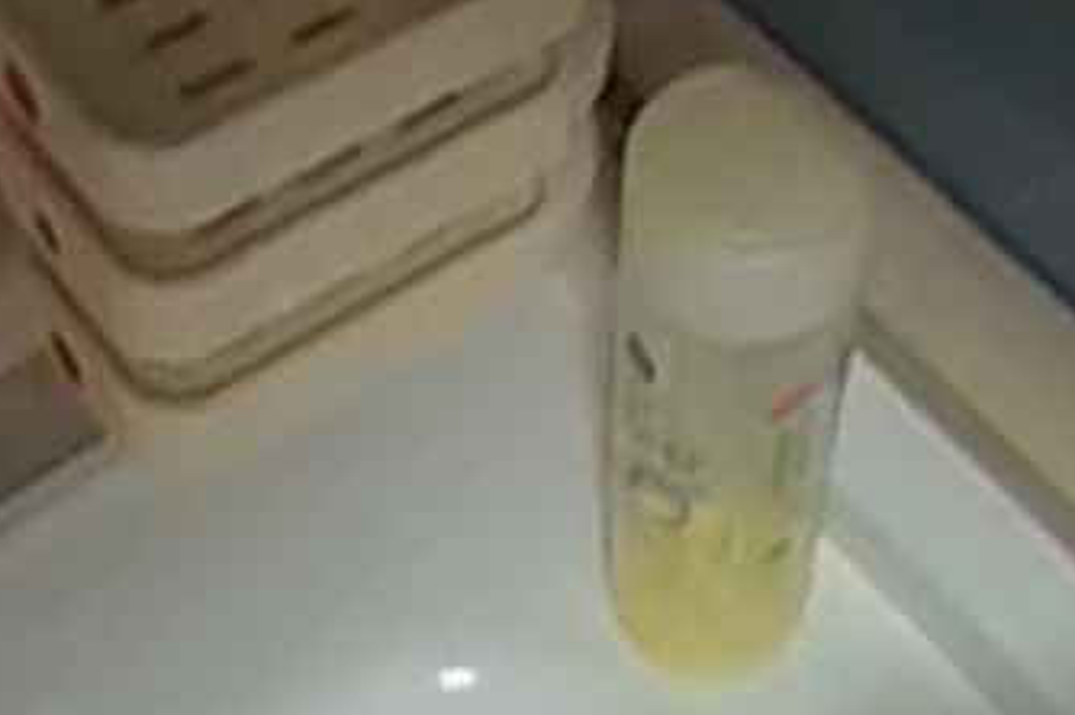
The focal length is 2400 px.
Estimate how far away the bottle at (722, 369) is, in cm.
61.6
